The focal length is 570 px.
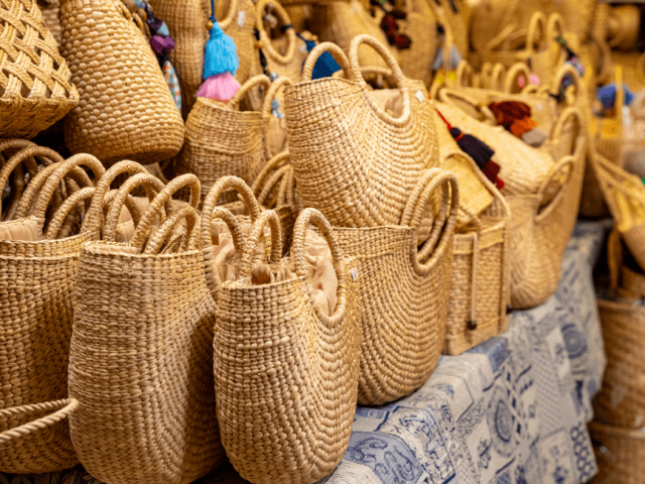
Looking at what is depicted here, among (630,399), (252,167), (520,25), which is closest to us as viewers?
(252,167)

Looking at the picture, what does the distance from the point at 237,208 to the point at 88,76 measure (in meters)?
0.38

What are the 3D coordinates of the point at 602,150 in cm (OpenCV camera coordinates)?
(126, -41, 257)

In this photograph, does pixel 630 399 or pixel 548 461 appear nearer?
pixel 548 461

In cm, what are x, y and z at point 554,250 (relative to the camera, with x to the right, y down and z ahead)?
(74, 3, 183)

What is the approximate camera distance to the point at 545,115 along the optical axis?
6.75 ft

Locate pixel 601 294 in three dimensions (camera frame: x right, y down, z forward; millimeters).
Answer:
(1257, 239, 2578)

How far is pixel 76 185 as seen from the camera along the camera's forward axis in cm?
110

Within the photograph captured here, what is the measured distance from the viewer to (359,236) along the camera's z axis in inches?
40.1

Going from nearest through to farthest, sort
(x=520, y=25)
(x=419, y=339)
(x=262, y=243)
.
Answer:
(x=262, y=243) → (x=419, y=339) → (x=520, y=25)

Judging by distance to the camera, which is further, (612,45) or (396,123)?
(612,45)

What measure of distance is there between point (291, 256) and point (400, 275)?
277 millimetres

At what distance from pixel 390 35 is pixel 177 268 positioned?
5.33ft

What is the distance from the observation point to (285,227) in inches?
46.6

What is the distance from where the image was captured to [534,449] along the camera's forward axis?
59.0 inches

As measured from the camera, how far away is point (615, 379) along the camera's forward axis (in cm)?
228

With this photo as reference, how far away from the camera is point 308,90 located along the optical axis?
1.03 meters

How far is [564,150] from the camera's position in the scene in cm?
212

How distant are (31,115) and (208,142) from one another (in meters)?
0.38

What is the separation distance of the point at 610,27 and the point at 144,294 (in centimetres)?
344

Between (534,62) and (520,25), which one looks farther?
(520,25)

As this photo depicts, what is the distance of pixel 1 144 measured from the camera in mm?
1011

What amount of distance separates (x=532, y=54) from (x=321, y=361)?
83.7 inches
